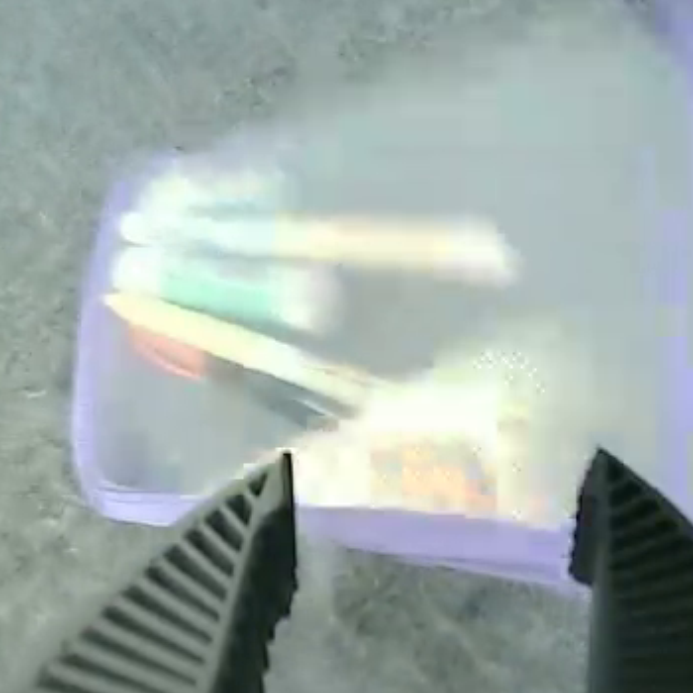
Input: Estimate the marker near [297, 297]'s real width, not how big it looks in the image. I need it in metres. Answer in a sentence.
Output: For the marker near [297, 297], the width is 0.020 metres.
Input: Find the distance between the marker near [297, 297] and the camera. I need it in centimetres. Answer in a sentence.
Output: From where the picture was taken, the marker near [297, 297] is about 31.6 centimetres away.
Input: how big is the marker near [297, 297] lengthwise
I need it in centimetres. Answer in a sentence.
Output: In real life, the marker near [297, 297] is about 8.4 centimetres long.
